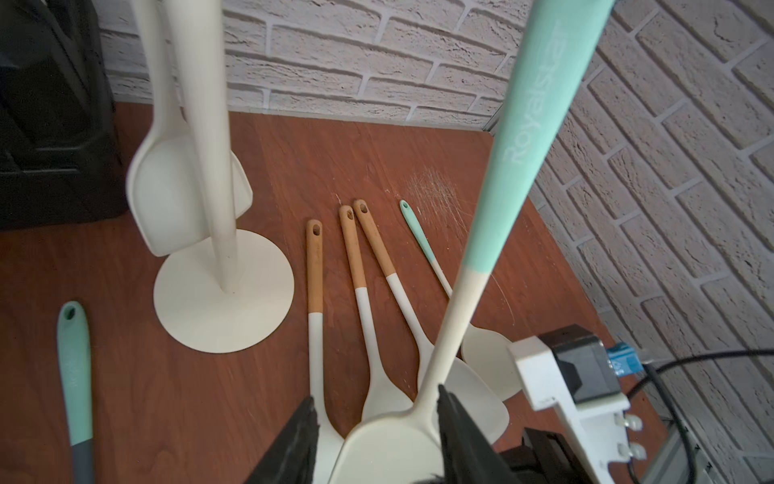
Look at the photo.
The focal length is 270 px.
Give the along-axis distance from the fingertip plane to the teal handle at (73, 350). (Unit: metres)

approximately 0.114 metres

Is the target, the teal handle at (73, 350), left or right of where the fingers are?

left

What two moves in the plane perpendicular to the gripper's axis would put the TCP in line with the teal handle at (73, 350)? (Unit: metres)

0.271 metres left and 0.093 metres down

